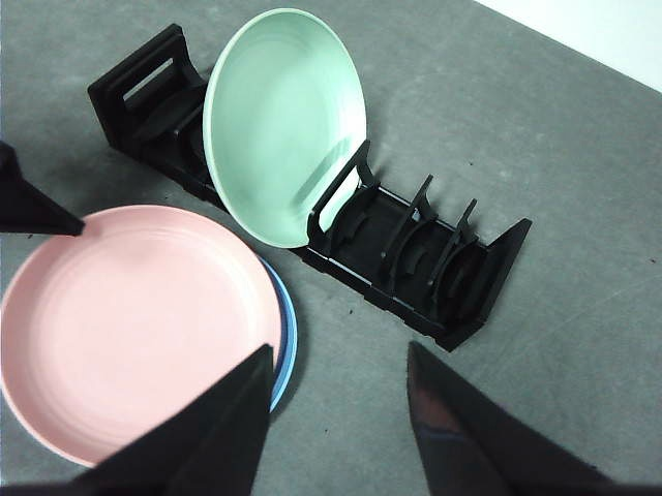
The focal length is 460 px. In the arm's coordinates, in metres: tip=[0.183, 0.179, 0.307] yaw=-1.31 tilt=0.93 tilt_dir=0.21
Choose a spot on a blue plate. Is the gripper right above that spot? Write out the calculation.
Blue plate: pixel (288, 338)
Going straight down, the gripper lands at: (310, 477)
Offset right in the picture ≈ -0.024 m
Offset up in the picture ≈ 0.104 m
Picture right, in the arm's axes = (cos(yaw), sin(yaw)) = (cos(-1.31), sin(-1.31)) = (0.258, -0.966)
Picture up, in the arm's axes = (-sin(yaw), cos(yaw)) = (0.966, 0.258)
Move = offset right × picture right + offset up × picture up = -0.024 × (0.258, -0.966) + 0.104 × (0.966, 0.258) = (0.094, 0.050) m
Goal = tip + move = (0.183, 0.179) + (0.094, 0.050) = (0.277, 0.229) m
Distance to move = √(0.094² + 0.050²) = 0.106 m
Lined up (within 0.02 m)? 0.106 ≥ 0.02, so no
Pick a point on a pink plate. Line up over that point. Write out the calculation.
Pink plate: pixel (127, 315)
Going straight down, the gripper lands at: (310, 477)
Offset right in the picture ≈ -0.156 m
Offset up in the picture ≈ 0.114 m
Picture right, in the arm's axes = (cos(yaw), sin(yaw)) = (cos(-1.31), sin(-1.31)) = (0.258, -0.966)
Picture up, in the arm's axes = (-sin(yaw), cos(yaw)) = (0.966, 0.258)
Move = offset right × picture right + offset up × picture up = -0.156 × (0.258, -0.966) + 0.114 × (0.966, 0.258) = (0.070, 0.180) m
Goal = tip + move = (0.183, 0.179) + (0.070, 0.180) = (0.253, 0.359) m
Distance to move = √(0.070² + 0.180²) = 0.193 m
Lined up already (within 0.02 m)? 0.193 ≥ 0.02, so no
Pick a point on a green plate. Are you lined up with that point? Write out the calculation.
Green plate: pixel (283, 116)
Going straight down, the gripper lands at: (310, 477)
Offset right in the picture ≈ -0.038 m
Offset up in the picture ≈ 0.282 m
Picture right, in the arm's axes = (cos(yaw), sin(yaw)) = (cos(-1.31), sin(-1.31)) = (0.258, -0.966)
Picture up, in the arm's axes = (-sin(yaw), cos(yaw)) = (0.966, 0.258)
Move = offset right × picture right + offset up × picture up = -0.038 × (0.258, -0.966) + 0.282 × (0.966, 0.258) = (0.263, 0.109) m
Goal = tip + move = (0.183, 0.179) + (0.263, 0.109) = (0.446, 0.288) m
Distance to move = √(0.263² + 0.109²) = 0.285 m
Lined up (within 0.02 m)? 0.285 ≥ 0.02, so no
